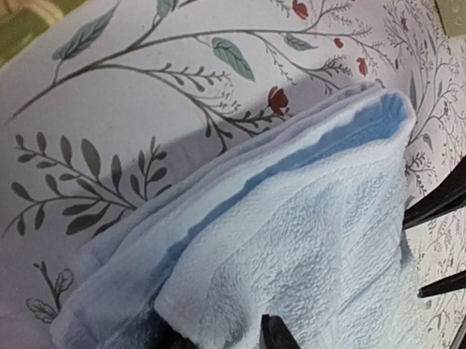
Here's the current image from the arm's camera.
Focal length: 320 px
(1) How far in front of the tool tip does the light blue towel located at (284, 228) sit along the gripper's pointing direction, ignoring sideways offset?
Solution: 0.030 metres
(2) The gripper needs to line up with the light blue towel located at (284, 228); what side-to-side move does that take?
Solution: right by 0.020 metres
